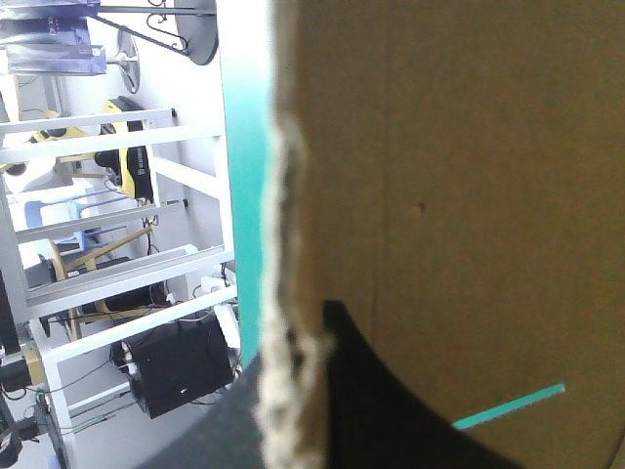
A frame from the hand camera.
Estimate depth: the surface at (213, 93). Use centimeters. Roughly 277.8 cm
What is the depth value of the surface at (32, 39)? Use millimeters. Roughly 2595 mm
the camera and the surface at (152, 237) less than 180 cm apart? No
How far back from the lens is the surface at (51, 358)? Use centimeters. Roughly 188.5 cm
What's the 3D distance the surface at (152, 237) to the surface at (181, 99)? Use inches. Roughly 48.5 in
